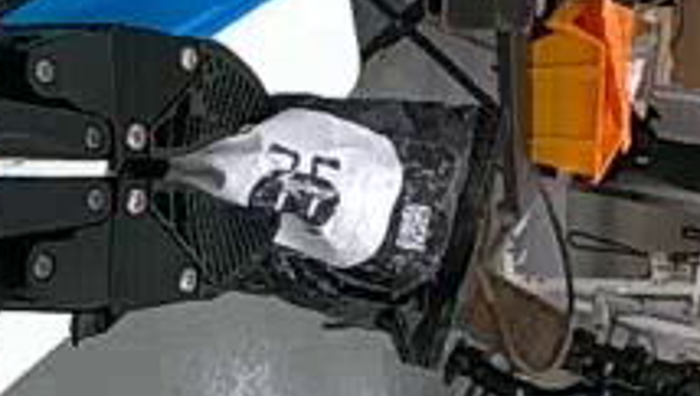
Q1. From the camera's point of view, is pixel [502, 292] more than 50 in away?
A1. yes

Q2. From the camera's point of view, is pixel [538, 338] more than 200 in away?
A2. no

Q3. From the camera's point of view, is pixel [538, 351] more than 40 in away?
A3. yes

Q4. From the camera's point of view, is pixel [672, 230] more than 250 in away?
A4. no

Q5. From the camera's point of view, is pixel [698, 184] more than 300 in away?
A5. no

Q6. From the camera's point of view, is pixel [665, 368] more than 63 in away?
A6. yes

